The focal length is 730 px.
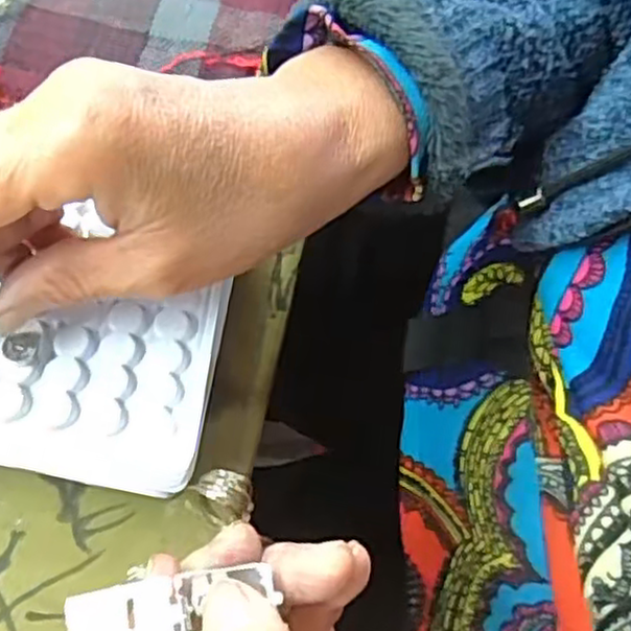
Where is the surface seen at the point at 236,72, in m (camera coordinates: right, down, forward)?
(-0.037, -0.111, 0.320)

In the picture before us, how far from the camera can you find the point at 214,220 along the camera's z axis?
7.78 inches

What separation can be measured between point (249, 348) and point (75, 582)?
10.1 cm

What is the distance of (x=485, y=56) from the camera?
0.240m

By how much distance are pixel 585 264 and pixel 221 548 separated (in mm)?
156

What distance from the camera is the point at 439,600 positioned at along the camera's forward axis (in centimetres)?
36.8

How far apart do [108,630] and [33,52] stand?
0.251m

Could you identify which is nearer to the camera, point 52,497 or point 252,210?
point 252,210

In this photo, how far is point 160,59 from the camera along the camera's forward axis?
320 mm

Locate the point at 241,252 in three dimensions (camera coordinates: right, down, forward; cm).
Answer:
(-2.2, -1.9, 20.8)

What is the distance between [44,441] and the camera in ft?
0.765

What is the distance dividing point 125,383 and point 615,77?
0.204m

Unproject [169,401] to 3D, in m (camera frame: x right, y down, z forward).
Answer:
(-0.049, 0.027, 0.237)

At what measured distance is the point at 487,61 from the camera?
0.241 metres

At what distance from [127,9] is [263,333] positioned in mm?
178

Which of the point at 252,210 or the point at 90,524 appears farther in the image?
the point at 90,524

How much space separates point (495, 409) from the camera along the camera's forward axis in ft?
1.193

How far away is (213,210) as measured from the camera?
195mm

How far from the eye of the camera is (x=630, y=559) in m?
0.261

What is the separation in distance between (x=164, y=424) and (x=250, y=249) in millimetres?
67
